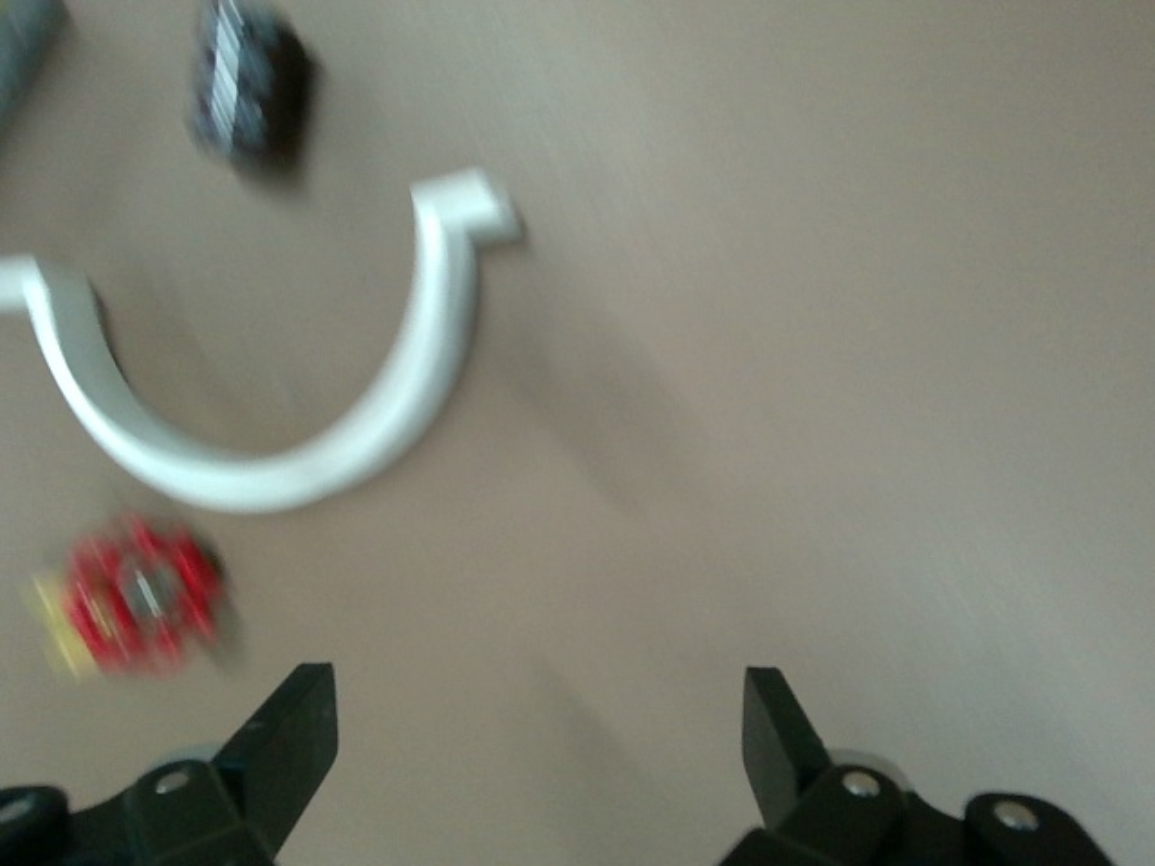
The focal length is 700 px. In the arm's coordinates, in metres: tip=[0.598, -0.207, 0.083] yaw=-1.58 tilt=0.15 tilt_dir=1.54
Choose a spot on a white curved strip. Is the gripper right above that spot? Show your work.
White curved strip: at (462, 215)
Spot straight below the gripper: (591, 594)
Error right in the image ≈ -0.038 m
Error up in the image ≈ 0.132 m
Image right, in the arm's axes = (cos(yaw), sin(yaw)) = (cos(-1.58), sin(-1.58)) = (-0.009, -1.000)
Image up, in the arm's axes = (-sin(yaw), cos(yaw)) = (1.000, -0.009)
Move = error right · image right + error up · image up = -0.038 · (-0.009, -1.000) + 0.132 · (1.000, -0.009) = (0.132, 0.037) m
Goal = tip + move = (0.598, -0.207) + (0.132, 0.037) = (0.730, -0.170) m
Length of the move = √(0.132² + 0.037²) = 0.137 m
Lined up (within 0.02 m)? 0.137 ≥ 0.02, so no
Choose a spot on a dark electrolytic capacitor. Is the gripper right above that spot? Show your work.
Dark electrolytic capacitor: at (255, 67)
Spot straight below the gripper: (591, 594)
Error right in the image ≈ -0.108 m
Error up in the image ≈ 0.183 m
Image right, in the arm's axes = (cos(yaw), sin(yaw)) = (cos(-1.58), sin(-1.58)) = (-0.009, -1.000)
Image up, in the arm's axes = (-sin(yaw), cos(yaw)) = (1.000, -0.009)
Move = error right · image right + error up · image up = -0.108 · (-0.009, -1.000) + 0.183 · (1.000, -0.009) = (0.184, 0.106) m
Goal = tip + move = (0.598, -0.207) + (0.184, 0.106) = (0.782, -0.101) m
Length of the move = √(0.184² + 0.106²) = 0.212 m
Lined up (within 0.02 m)? 0.212 ≥ 0.02, so no
